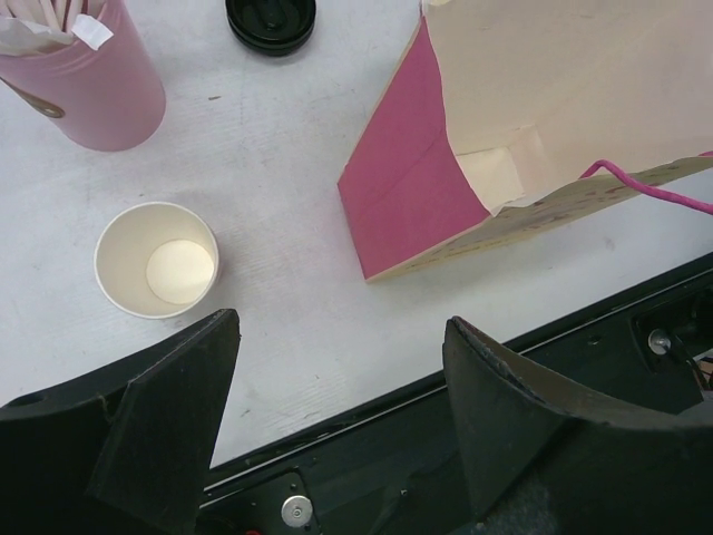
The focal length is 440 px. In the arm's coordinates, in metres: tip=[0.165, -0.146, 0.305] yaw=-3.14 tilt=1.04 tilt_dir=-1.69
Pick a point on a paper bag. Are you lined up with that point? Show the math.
Paper bag: pixel (510, 94)
Where the gripper would land, going straight down: (293, 329)
Gap right in the picture ≈ 0.165 m
Gap up in the picture ≈ 0.195 m
Picture right, in the arm's axes = (cos(yaw), sin(yaw)) = (cos(-3.14), sin(-3.14)) = (-1.000, -0.002)
Picture up, in the arm's axes = (-sin(yaw), cos(yaw)) = (0.002, -1.000)
Move = gap right × picture right + gap up × picture up = 0.165 × (-1.000, -0.002) + 0.195 × (0.002, -1.000) = (-0.165, -0.195) m
New position = tip + move = (0.165, -0.146) + (-0.165, -0.195) = (0.000, -0.341) m
Distance to move = √((-0.165)² + (-0.195)²) = 0.255 m
Lined up (within 0.02 m)? 0.255 ≥ 0.02, so no
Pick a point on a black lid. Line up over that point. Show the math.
Black lid: pixel (273, 27)
Where the gripper would land, going straight down: (293, 329)
Gap right in the picture ≈ -0.032 m
Gap up in the picture ≈ 0.307 m
Picture right, in the arm's axes = (cos(yaw), sin(yaw)) = (cos(-3.14), sin(-3.14)) = (-1.000, -0.002)
Picture up, in the arm's axes = (-sin(yaw), cos(yaw)) = (0.002, -1.000)
Move = gap right × picture right + gap up × picture up = -0.032 × (-1.000, -0.002) + 0.307 × (0.002, -1.000) = (0.033, -0.307) m
New position = tip + move = (0.165, -0.146) + (0.033, -0.307) = (0.198, -0.453) m
Distance to move = √(0.033² + (-0.307)²) = 0.309 m
Lined up before the move (within 0.02 m)? 0.309 ≥ 0.02, so no
